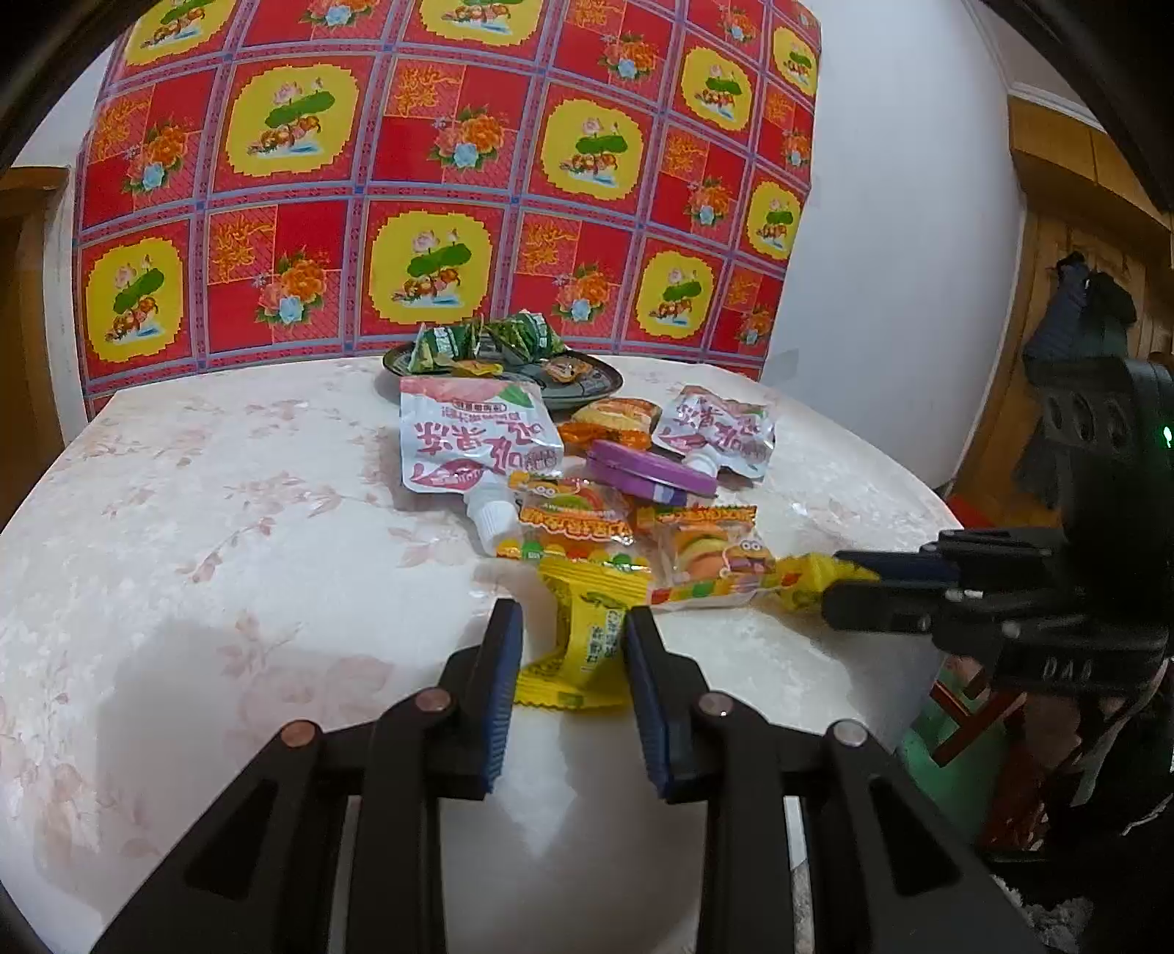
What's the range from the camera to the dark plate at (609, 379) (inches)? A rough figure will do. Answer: Approximately 13 in.
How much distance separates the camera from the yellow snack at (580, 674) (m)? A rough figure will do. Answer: Approximately 0.11 m.
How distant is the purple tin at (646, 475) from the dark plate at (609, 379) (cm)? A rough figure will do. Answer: Approximately 18 cm.
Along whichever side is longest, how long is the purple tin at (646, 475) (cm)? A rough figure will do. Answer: Approximately 5 cm.
